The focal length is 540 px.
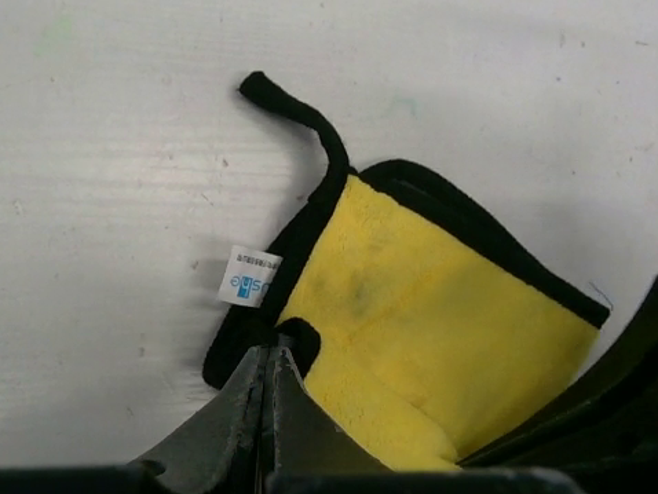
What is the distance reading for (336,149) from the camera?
0.216 meters

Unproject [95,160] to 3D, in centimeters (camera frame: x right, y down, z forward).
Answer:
(-8.0, -3.0, 18.1)

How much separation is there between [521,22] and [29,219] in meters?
0.239

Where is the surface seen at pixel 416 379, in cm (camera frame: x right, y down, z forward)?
(3.6, 5.5, 22.4)

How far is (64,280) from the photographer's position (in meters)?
0.175

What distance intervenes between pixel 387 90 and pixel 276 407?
171 millimetres

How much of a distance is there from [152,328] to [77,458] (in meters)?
0.050

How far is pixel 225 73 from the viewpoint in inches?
7.98

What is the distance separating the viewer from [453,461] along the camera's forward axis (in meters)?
0.223

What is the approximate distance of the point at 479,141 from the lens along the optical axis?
256 millimetres

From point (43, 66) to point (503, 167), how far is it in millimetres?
200

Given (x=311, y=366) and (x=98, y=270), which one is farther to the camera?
(x=311, y=366)

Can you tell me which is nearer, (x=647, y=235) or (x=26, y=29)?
(x=26, y=29)

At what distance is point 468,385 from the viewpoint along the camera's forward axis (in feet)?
0.766

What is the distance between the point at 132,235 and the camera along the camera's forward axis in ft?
0.608

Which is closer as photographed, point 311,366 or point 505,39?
point 311,366

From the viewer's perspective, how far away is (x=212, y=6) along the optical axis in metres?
0.202

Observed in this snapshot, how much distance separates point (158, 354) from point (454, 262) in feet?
0.416

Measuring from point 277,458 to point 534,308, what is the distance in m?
0.203

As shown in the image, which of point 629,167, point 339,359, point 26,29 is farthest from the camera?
point 629,167

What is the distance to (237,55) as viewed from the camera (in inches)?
8.07

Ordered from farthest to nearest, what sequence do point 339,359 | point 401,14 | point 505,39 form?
1. point 505,39
2. point 401,14
3. point 339,359

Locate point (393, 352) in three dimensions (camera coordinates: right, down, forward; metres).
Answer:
(0.026, 0.044, 0.221)
